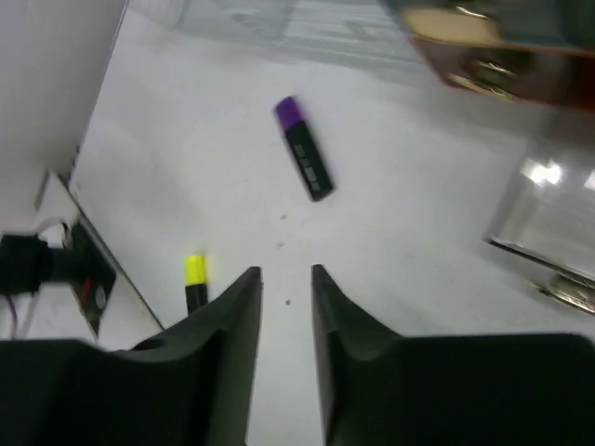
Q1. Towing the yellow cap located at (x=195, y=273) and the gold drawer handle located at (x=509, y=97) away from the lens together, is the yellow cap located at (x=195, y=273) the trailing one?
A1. no

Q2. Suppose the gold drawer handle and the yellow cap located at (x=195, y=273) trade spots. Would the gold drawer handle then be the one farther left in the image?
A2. yes

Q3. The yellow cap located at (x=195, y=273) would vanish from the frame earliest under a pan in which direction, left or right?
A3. right

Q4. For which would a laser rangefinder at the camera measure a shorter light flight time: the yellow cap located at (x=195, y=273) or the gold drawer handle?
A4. the gold drawer handle

